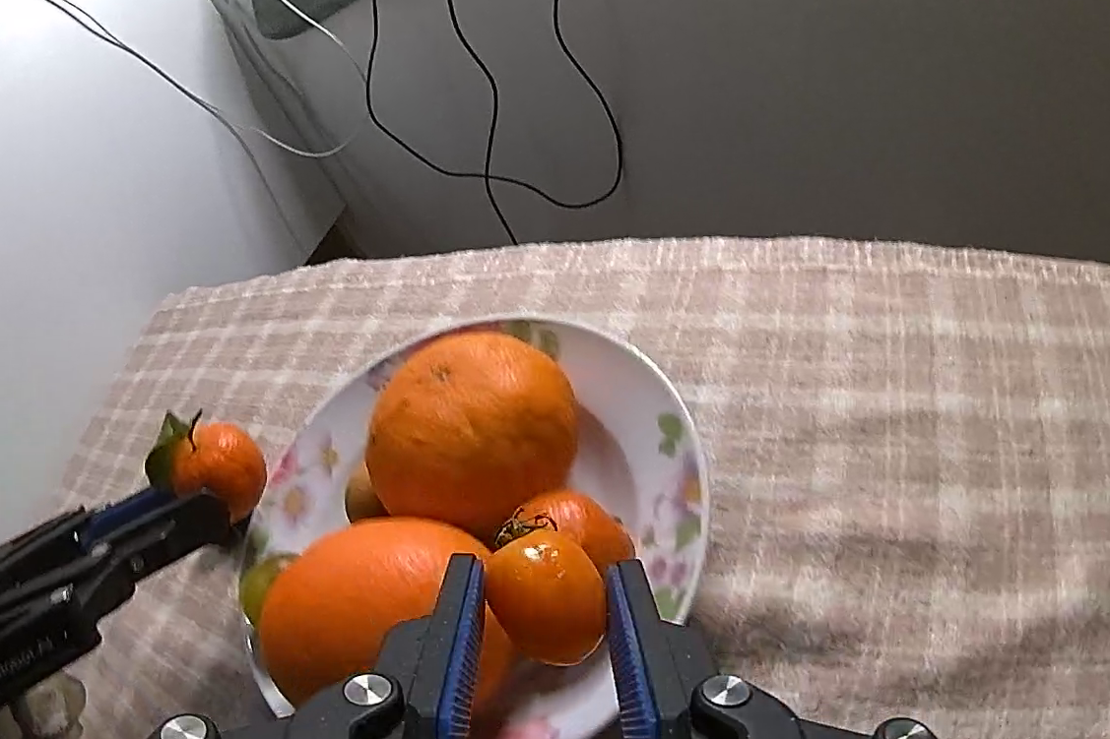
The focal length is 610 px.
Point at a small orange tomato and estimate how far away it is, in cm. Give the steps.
Pixel: (547, 595)
Edge pixels: (512, 540), (588, 656)
Apparent span = √((588 - 512)² + (656 - 540)²) = 139 px
True span ≈ 3.2 cm
Depth = focal length · true span / apparent span = 610 · 3.2 / 139 = 14.0 cm
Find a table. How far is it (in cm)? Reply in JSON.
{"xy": [978, 490], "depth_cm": 16.8}
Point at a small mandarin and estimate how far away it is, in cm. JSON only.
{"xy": [584, 515], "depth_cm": 16.6}
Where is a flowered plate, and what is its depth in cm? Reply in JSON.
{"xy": [673, 431], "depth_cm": 19.1}
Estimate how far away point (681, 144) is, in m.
0.527
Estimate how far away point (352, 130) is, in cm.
61.5
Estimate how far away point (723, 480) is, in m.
0.209
